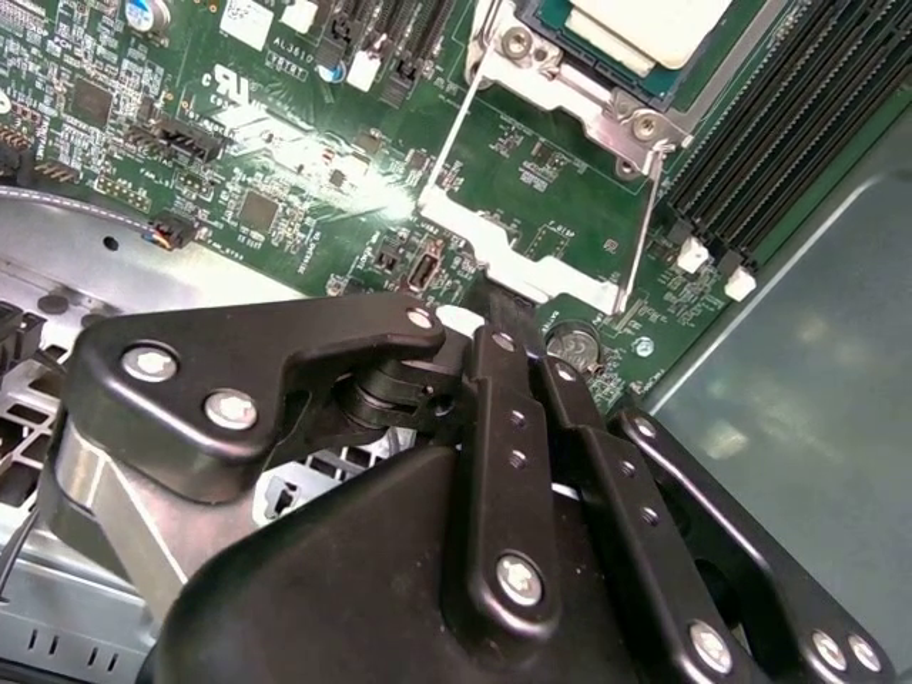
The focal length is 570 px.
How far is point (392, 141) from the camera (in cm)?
18.0
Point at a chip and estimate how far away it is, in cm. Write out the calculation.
Location: (93, 100)
Opposite edges: (73, 98), (110, 108)
Size in pixels = sqrt((110 - 73)^2 + (108 - 98)^2) = 38 px
True size: about 1.1 cm
Depth = focal length * true size / size in pixels = 570 * 1.1 / 38 = 16.5 cm
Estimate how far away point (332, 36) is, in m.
0.149
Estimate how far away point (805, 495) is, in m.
0.149
